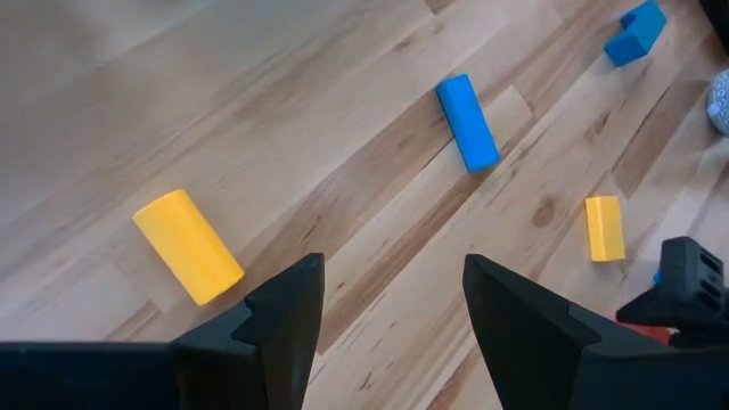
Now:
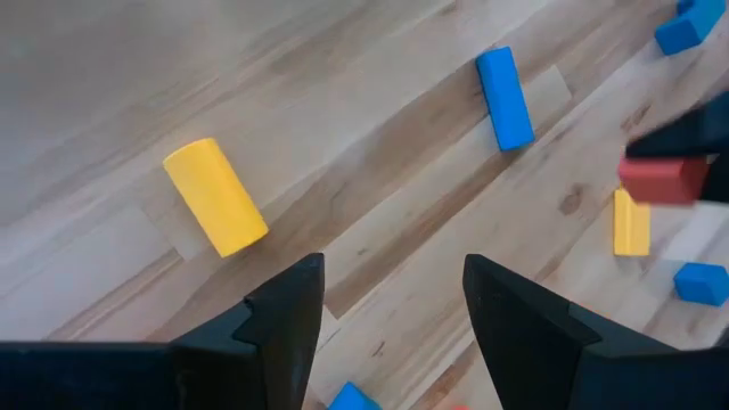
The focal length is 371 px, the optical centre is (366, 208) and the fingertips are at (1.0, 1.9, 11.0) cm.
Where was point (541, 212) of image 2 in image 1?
[515, 227]
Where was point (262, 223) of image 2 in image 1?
[237, 268]
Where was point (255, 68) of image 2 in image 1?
[221, 118]
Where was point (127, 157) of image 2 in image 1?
[97, 217]
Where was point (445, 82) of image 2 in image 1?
[408, 113]
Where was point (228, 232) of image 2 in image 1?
[203, 280]
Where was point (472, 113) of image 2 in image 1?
[436, 139]
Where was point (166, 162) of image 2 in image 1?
[137, 217]
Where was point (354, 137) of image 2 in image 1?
[323, 173]
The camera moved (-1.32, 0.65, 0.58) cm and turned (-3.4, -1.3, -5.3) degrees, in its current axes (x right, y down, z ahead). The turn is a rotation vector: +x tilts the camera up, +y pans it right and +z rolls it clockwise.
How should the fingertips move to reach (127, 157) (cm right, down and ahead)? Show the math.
Same point in image 1: (97, 217)
Lens distortion: small
Without the rotation = (97, 217) rotated by (3.4, 1.3, 5.3) degrees = (110, 171)
Disparity in x = 110 − 127 = -17 px
Pixels from centre = 110 − 366 = -256 px
Depth = (focal length × move right − pixels from centre × move ahead) ÷ disparity = (371 × (-1.32) − (-256) × 0.58) ÷ (-17) = (-489.72 − (-148.48)) ÷ (-17) = -341.24 ÷ (-17) = 20.1 cm
Right of the camera ≈ -13.2 cm
Down from the camera ≈ -2.8 cm
From the fingertips = (right, down, depth) − fingertips = (-13.2, -2.8, 20.1) − (1.0, 1.9, 11.0) = (-14.2, -4.7, 9.1) cm
Between the fingers? no
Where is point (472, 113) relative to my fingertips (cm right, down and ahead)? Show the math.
Same point in image 1: (436, 139)
Lens distortion: small
Without the rotation = (436, 139) rotated by (3.4, 1.3, 5.3) degrees = (453, 123)
Disparity in x = 453 − 472 = -19 px
Pixels from centre = 453 − 366 = 87 px
Depth = (focal length × move right − pixels from centre × move ahead) ÷ disparity = (371 × (-1.32) − 87 × 0.58) ÷ (-19) = (-489.72 − 50.46) ÷ (-19) = -540.18 ÷ (-19) = 28.4 cm
Right of the camera = (x − centre x) × depth ÷ focal length = (472 − 366) × 28.4 ÷ 371 = 8.1 cm
Down from the camera = (y − centre y) × depth ÷ focal length = (113 − 208) × 28.4 ÷ 371 = -7.3 cm
From the fingertips = (right, down, depth) − fingertips = (8.1, -7.3, 28.4) − (1.0, 1.9, 11.0) = (7.1, -9.2, 17.4) cm
Between the fingers? no
